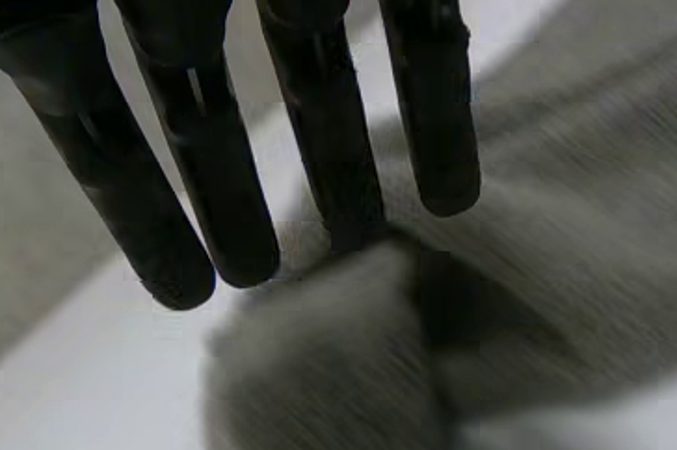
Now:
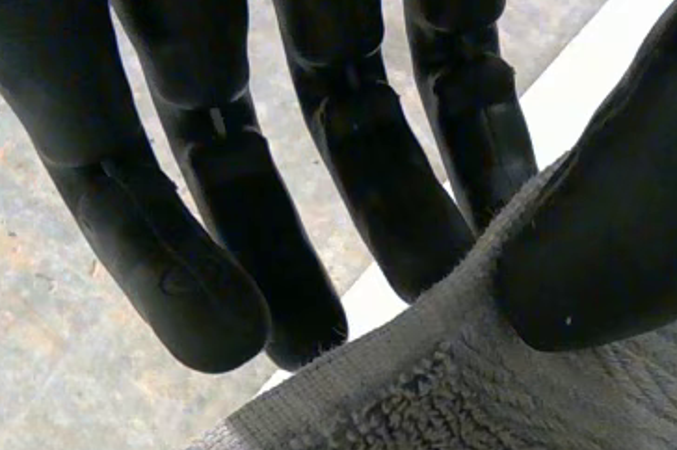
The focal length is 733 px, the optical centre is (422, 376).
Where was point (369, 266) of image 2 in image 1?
hidden
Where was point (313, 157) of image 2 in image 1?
hidden
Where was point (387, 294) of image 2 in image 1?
hidden
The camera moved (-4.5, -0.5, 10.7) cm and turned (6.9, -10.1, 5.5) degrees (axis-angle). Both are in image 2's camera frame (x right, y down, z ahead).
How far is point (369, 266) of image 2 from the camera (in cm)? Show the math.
Match in image 1: hidden, so can't triangulate
Depth by eye ≈ 59.4 cm
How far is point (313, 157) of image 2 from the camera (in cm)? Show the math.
Match in image 1: hidden, so can't triangulate
Depth by eye ≈ 56.4 cm
